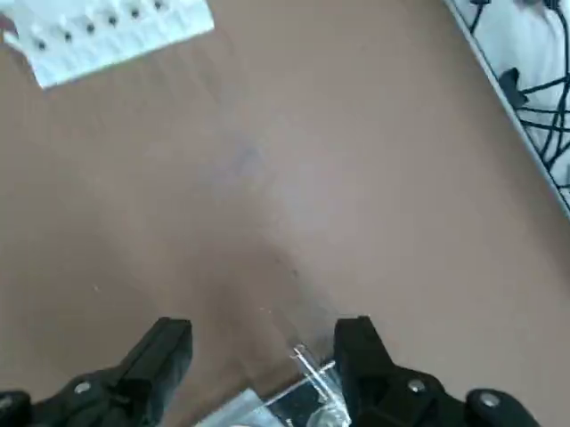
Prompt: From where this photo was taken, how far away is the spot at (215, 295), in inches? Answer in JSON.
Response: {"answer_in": 16.0}

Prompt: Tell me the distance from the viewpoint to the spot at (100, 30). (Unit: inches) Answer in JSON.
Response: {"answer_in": 15.9}

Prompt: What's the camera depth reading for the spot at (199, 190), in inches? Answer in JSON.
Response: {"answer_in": 16.1}

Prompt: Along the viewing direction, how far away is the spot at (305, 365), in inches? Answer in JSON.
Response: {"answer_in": 16.0}

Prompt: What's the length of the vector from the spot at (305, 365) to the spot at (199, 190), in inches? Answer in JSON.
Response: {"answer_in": 9.5}

